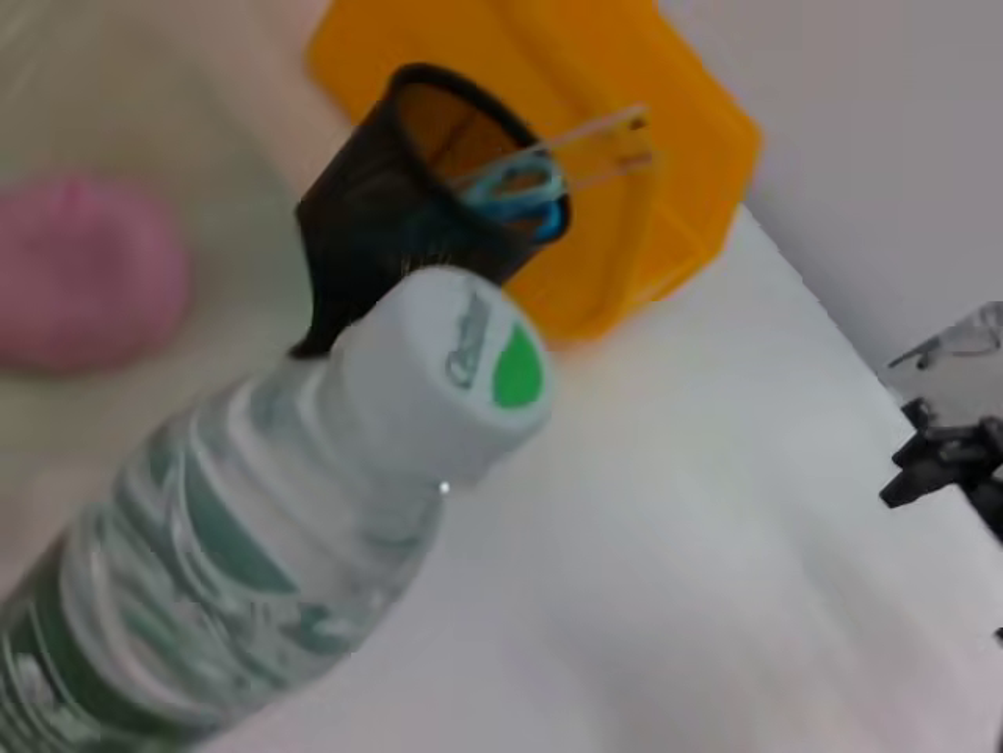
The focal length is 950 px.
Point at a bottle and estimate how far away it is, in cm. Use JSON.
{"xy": [267, 526], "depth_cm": 15.8}
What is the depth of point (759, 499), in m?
0.541
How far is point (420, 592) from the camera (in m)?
0.353
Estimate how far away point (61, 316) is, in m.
0.289
